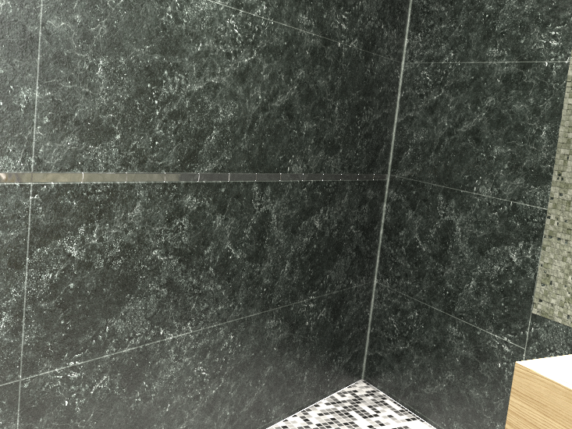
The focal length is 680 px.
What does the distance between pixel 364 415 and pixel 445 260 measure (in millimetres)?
801

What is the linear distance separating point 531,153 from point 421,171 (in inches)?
27.0

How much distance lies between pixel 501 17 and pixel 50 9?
1.75 m

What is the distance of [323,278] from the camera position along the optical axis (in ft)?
9.98

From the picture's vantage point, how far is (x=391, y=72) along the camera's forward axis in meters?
3.22

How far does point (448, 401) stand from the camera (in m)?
2.92

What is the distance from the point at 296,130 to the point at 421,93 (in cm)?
79

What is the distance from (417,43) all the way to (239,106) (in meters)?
1.20

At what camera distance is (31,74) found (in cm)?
178

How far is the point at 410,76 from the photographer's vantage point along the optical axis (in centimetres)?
324

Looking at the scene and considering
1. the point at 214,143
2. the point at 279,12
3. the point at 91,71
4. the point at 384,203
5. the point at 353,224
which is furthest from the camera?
the point at 384,203

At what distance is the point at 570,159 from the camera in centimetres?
237

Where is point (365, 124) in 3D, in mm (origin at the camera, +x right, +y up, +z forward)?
(366, 413, 3109)

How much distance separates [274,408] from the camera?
2.90m

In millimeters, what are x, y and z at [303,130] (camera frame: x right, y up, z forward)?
(71, 333, 2727)

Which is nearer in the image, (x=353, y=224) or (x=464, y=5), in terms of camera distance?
(x=464, y=5)

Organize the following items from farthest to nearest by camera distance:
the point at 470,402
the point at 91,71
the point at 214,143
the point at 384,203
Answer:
the point at 384,203 > the point at 470,402 > the point at 214,143 > the point at 91,71

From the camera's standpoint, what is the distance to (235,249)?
2.51m

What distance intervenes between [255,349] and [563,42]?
1.66m

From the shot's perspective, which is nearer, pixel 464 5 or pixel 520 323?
pixel 520 323

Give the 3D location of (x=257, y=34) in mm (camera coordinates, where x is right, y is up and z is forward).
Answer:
(-96, 625, 2411)

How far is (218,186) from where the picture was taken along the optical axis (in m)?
2.39

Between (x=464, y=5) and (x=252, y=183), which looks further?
(x=464, y=5)
